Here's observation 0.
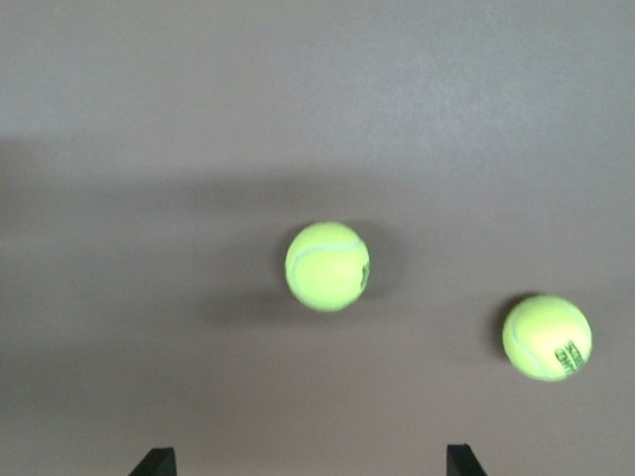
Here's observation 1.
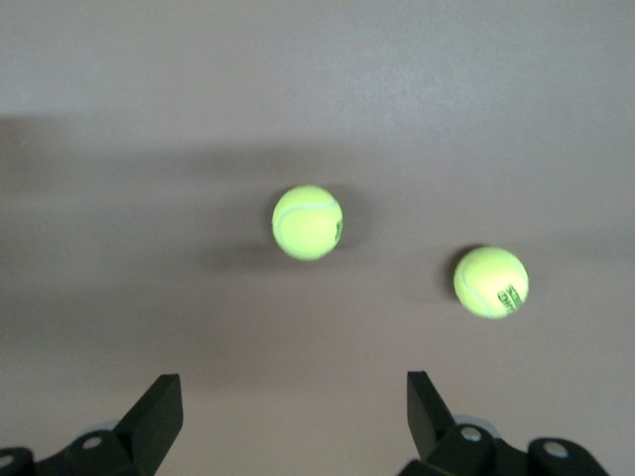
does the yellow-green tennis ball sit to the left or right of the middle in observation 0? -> right
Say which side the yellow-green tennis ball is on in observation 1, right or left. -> right
